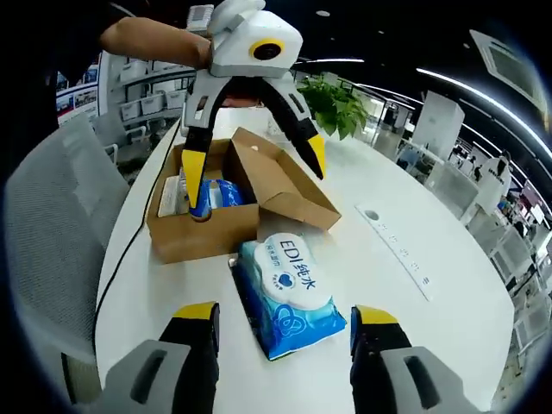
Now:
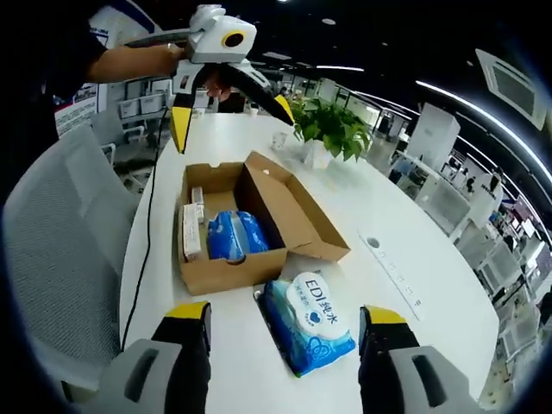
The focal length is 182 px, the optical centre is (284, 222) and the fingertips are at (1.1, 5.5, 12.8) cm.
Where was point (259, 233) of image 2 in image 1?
[237, 197]
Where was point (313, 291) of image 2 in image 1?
[288, 252]
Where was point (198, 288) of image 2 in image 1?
[168, 251]
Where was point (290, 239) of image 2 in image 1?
[263, 195]
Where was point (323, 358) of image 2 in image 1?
[295, 334]
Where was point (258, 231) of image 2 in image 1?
[236, 196]
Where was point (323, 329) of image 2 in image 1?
[296, 294]
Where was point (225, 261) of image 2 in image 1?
[191, 218]
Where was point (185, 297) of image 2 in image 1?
[157, 265]
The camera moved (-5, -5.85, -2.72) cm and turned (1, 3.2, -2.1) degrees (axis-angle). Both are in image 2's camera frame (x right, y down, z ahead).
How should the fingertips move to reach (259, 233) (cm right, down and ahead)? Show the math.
Same point in image 1: (237, 197)
Lens distortion: small
With the camera's turn undone = (237, 197) rotated by (-1, -3.2, 2.1) degrees = (227, 198)
Disparity in y = 198 − 233 = -35 px
Pixels from centre = 198 − 222 = -24 px
Depth = (focal length × move down − pixels from centre × move ahead) / disparity = (182 × (-5.85) − (-24) × (-2.72)) / (-35) = (-1064.7 − 65.28) / (-35) = -1129.98 / (-35) = 32.3 cm
Right of the camera = (x − centre x) × depth / focal length = (259 − 284) × 32.3 / 182 = -4.4 cm
Down from the camera = (y − centre y) × depth / focal length = (233 − 222) × 32.3 / 182 = 2.0 cm
Offset = (right, down, depth) − fingertips = (-4.4, 2.0, 32.3) − (1.1, 5.5, 12.8) = (-5.5, -3.5, 19.5) cm
Would closing now pinch that exact spot? no
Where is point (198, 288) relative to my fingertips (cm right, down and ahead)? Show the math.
Same point in image 1: (168, 251)
Lens distortion: too large to triangulate
Depth by eye ≈ 24.0 cm
Right of the camera ≈ -12.9 cm
Down from the camera ≈ 10.0 cm
Offset = (right, down, depth) − fingertips = (-12.9, 10.0, 24.0) − (1.1, 5.5, 12.8) = (-14.0, 4.5, 11.2) cm
Would closing now pinch that exact spot? no
